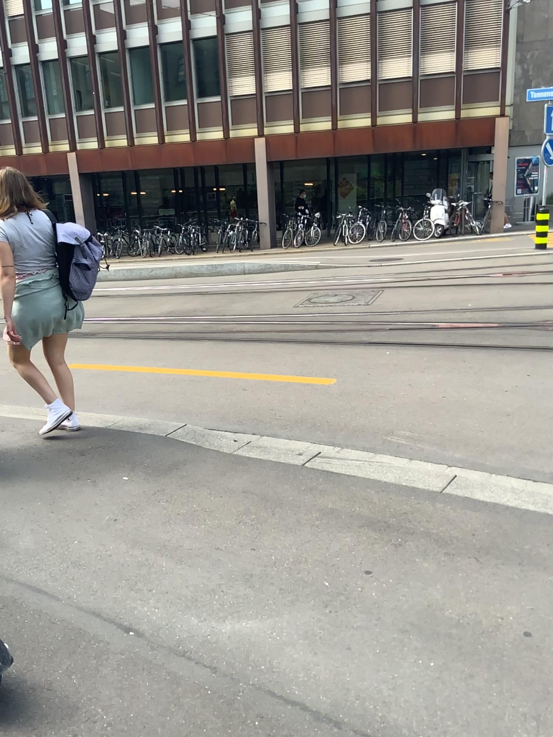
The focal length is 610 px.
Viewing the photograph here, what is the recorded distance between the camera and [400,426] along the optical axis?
395 centimetres

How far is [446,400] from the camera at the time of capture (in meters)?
4.30

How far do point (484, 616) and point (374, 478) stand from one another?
3.81 feet

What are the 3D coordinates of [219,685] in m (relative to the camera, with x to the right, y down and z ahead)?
(-0.17, 0.98, 1.84)

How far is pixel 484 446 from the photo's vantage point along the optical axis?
353cm

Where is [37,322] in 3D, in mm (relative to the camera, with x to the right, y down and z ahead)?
(-1479, -236, 3799)

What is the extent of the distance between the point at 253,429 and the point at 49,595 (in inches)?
75.3

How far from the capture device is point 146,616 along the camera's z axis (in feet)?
7.13

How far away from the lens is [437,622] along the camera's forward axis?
6.75 ft

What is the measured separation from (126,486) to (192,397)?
68.5 inches

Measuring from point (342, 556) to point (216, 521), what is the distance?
0.64 meters

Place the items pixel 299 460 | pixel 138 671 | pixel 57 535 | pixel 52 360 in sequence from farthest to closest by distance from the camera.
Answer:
pixel 52 360 > pixel 299 460 > pixel 57 535 > pixel 138 671

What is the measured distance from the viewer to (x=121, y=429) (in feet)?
13.4

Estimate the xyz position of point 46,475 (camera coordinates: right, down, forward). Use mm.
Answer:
(-1276, 638, 3400)

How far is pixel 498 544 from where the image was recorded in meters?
2.49

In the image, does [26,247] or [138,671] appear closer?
[138,671]

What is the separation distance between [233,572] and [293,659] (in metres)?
0.54

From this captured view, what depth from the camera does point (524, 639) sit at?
1.95 metres

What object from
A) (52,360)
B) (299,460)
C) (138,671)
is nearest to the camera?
(138,671)

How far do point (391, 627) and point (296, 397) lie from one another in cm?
270

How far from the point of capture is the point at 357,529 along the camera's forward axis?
8.75 ft

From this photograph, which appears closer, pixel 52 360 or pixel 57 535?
pixel 57 535

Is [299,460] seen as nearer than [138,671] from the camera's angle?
No
